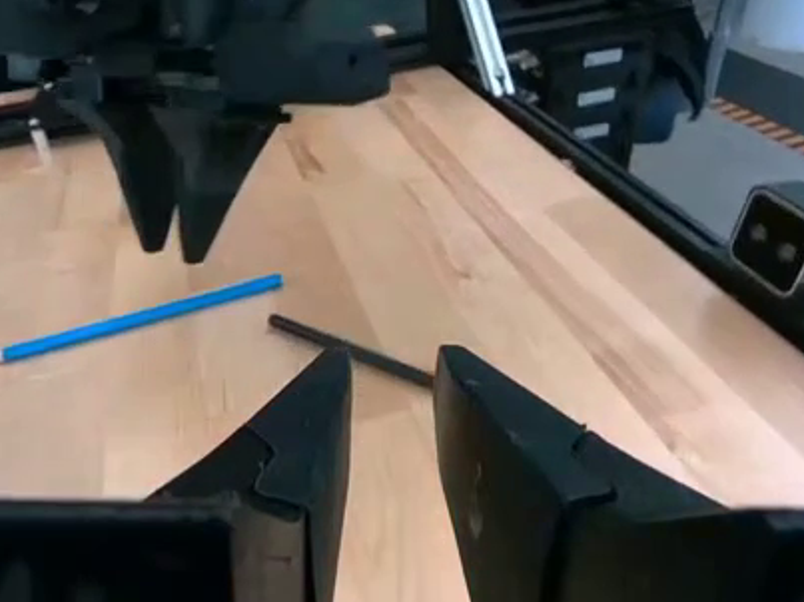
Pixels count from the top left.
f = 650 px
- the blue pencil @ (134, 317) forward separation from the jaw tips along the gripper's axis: 9.3 in.
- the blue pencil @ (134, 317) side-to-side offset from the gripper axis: 4.9 in to the left.
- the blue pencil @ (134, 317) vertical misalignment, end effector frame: 3.8 in down.
